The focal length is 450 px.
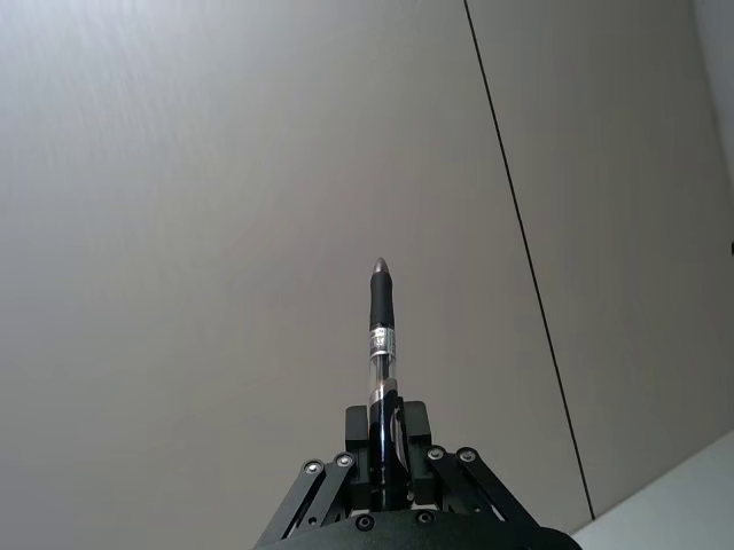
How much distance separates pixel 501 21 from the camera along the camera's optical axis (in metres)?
0.56

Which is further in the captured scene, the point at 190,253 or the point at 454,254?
the point at 454,254

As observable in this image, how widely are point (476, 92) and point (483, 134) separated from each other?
5.2cm

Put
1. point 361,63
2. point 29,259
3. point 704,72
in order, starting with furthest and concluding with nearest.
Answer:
1. point 704,72
2. point 361,63
3. point 29,259

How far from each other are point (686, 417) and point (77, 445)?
73.0 centimetres

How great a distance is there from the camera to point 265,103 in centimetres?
44.2

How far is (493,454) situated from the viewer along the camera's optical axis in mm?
504

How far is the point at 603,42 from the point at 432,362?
0.50 meters

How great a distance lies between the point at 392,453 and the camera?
15.2 cm

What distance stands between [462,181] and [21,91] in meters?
0.42

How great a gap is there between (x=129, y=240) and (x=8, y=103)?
5.59 inches

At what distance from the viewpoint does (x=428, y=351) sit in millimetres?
483

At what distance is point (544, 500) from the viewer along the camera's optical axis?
0.52m

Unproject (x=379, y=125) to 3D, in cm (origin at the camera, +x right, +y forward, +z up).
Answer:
(1.1, 48.5, 15.3)

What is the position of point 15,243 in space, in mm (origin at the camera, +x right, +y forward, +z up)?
(-284, 359, 20)

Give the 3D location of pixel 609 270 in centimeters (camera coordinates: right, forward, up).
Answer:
(31.5, 58.8, -0.4)

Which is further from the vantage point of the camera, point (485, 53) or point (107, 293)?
point (485, 53)

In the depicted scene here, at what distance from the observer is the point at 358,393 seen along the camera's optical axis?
1.480ft

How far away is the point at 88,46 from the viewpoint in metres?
0.39

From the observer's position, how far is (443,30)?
526mm

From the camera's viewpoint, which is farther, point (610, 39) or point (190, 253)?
point (610, 39)

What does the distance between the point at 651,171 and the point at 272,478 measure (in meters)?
0.63

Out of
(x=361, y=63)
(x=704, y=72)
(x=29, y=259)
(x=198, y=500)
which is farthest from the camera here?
(x=704, y=72)
